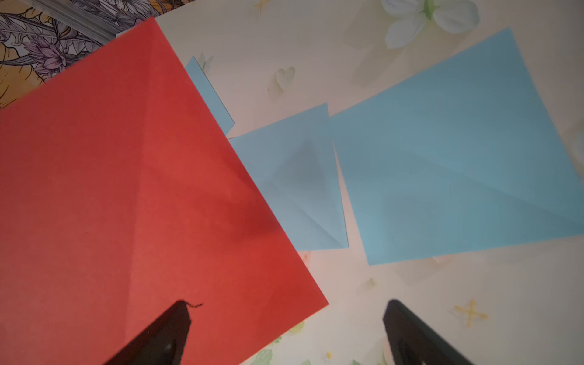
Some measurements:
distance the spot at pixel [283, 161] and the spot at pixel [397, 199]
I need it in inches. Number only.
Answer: 6.6
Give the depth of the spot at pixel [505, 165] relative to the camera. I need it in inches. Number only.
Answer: 8.0
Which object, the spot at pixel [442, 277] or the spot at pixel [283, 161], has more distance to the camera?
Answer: spot at pixel [283, 161]
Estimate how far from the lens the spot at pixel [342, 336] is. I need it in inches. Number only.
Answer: 10.8
